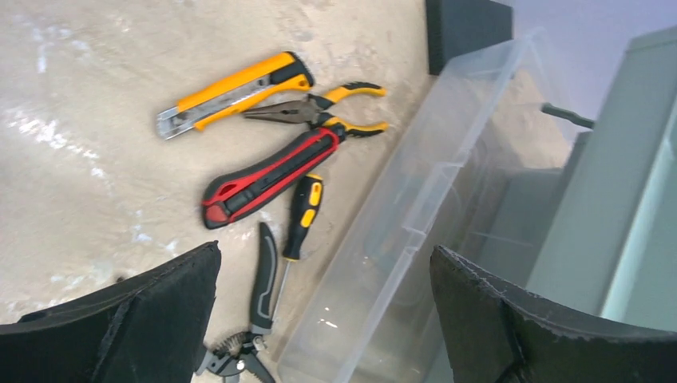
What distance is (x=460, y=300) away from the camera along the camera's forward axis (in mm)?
111

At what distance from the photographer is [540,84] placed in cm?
39.7

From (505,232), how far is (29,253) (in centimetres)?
50.9

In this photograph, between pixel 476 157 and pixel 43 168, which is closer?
pixel 43 168

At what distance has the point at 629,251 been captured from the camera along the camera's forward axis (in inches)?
7.74

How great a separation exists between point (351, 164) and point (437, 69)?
0.17m

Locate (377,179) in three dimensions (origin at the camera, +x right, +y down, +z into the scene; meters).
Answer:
(0.038, -0.017, 0.393)

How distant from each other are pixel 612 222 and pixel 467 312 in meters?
0.16

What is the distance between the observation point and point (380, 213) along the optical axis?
1.275ft

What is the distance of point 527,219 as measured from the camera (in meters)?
0.47

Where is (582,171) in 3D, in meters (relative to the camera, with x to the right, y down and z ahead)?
(0.167, -0.016, 0.238)

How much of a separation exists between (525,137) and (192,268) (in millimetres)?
584

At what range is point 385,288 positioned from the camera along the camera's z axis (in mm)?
265

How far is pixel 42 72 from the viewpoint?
226mm

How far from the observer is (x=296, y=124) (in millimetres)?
332

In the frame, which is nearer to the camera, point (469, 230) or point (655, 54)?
point (655, 54)

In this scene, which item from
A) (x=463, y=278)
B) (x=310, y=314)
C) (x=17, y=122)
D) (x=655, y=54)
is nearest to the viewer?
(x=463, y=278)

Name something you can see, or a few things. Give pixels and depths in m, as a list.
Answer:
- black-yellow screwdriver (302, 215): 0.317 m
- red-black knife (271, 175): 0.305 m
- yellow utility knife (235, 92): 0.284 m
